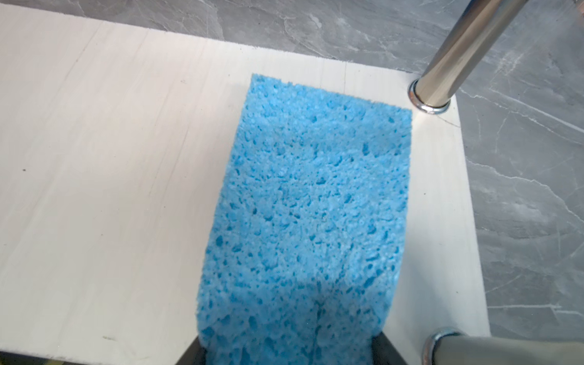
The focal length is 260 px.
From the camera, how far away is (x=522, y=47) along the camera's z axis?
32.6cm

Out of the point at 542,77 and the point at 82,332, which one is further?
the point at 542,77

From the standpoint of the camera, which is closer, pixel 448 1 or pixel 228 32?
pixel 228 32

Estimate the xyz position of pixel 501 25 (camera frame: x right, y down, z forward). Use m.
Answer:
(0.108, -0.076, 0.136)

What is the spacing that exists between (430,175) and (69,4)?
0.410 metres

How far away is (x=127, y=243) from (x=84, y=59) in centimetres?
13.3

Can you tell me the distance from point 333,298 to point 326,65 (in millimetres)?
161

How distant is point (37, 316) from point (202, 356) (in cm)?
9.9

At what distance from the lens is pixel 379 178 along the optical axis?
0.106 m

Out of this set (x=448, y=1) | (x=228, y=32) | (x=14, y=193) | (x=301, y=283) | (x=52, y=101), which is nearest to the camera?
(x=301, y=283)

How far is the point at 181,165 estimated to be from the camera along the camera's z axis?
0.504 ft

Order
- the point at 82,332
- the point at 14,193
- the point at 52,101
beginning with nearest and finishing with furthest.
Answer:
the point at 82,332
the point at 14,193
the point at 52,101

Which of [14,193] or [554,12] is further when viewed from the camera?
[554,12]

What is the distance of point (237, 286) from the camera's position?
85mm

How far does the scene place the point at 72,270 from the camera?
0.127 metres

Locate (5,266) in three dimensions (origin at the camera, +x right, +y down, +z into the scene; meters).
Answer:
(-0.139, 0.039, 0.126)

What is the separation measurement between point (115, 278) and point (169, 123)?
88 millimetres

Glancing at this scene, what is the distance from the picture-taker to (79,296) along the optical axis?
123 mm

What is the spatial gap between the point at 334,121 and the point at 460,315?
113mm

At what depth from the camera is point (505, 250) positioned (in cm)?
21.3

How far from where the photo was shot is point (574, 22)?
354 mm

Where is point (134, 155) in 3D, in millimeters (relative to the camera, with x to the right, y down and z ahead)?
(-92, -15, 155)

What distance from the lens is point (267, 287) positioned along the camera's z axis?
0.282 ft
